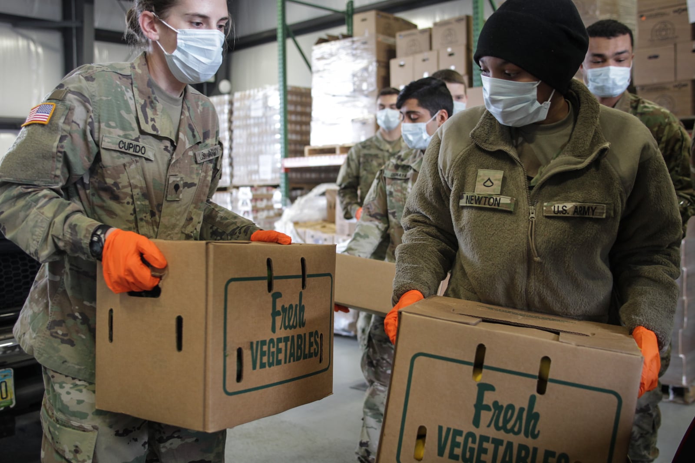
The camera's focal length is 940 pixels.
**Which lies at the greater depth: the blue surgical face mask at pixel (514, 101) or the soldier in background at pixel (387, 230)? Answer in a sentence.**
Of the blue surgical face mask at pixel (514, 101) and the soldier in background at pixel (387, 230), the more distant from the viewpoint is the soldier in background.

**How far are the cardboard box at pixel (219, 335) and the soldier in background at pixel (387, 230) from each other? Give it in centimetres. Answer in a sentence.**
The cardboard box at pixel (219, 335) and the soldier in background at pixel (387, 230) are 154 cm apart.

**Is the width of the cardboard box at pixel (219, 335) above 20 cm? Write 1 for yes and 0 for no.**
1

